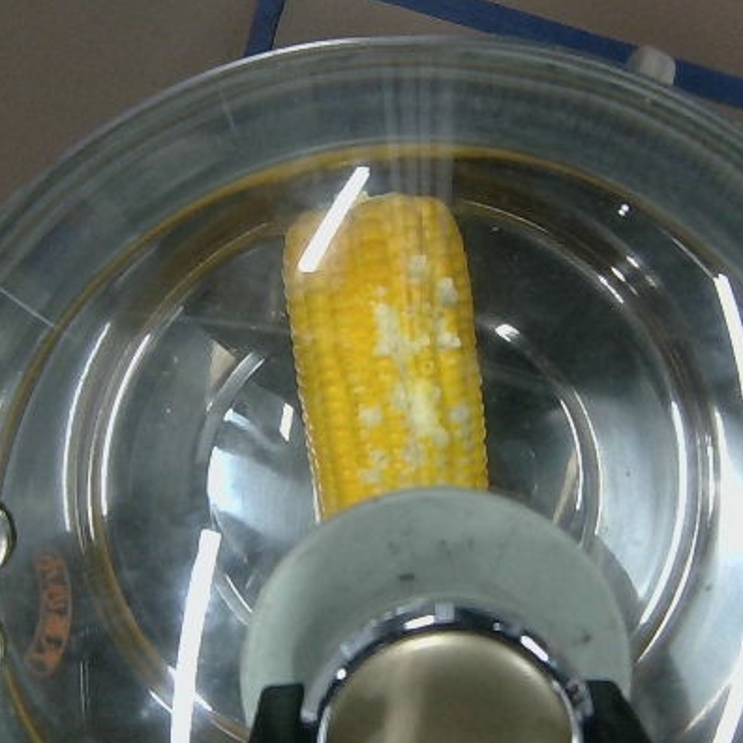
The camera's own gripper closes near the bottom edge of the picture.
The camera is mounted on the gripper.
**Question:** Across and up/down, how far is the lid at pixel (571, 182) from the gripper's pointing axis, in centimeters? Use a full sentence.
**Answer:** The in-plane displacement from the gripper axis to the lid at pixel (571, 182) amounts to 3.2 cm to the right and 10.5 cm up.

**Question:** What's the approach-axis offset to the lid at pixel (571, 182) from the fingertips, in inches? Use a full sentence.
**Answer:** The remaining forward travel before the fingers are even with the lid at pixel (571, 182) is 1.9 in.

